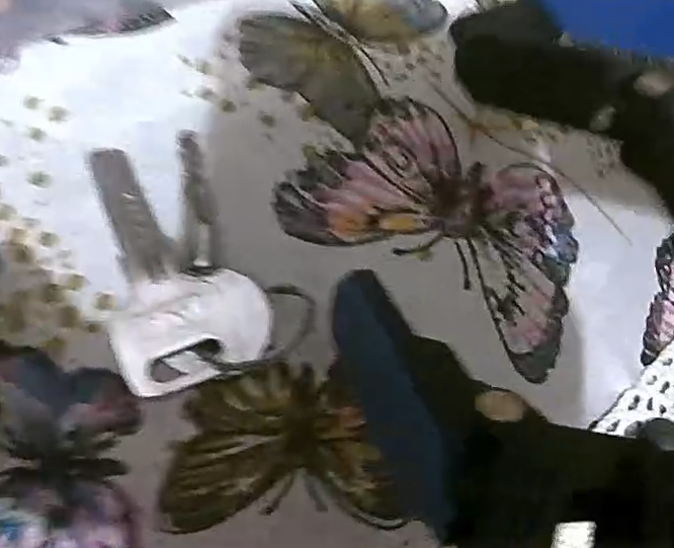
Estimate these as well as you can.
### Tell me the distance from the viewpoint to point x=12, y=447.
Approximately 10.9 cm

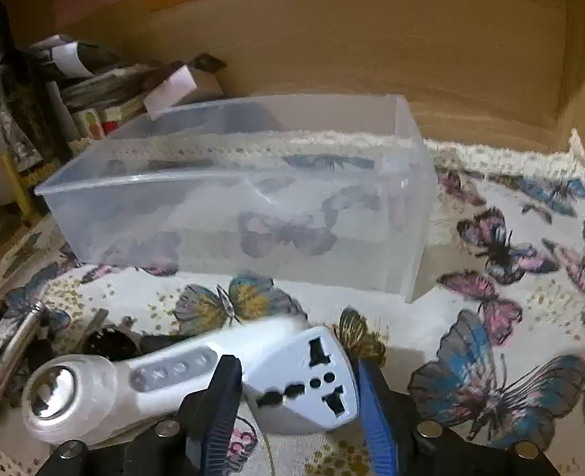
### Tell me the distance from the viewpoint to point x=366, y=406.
Approximately 9.0 cm

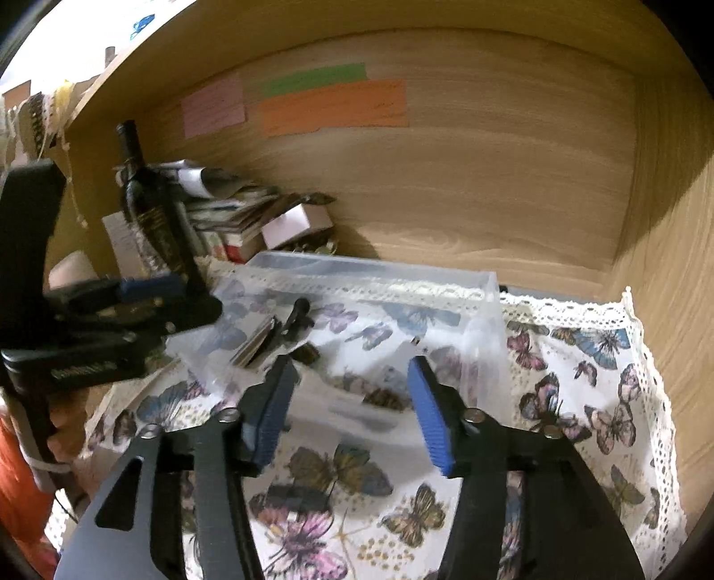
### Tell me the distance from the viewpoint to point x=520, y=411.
Approximately 18.8 cm

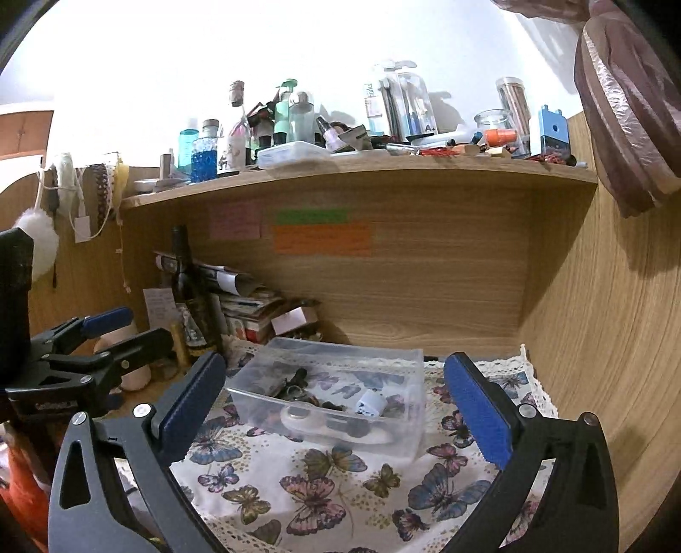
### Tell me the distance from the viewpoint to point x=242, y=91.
Approximately 31.5 cm

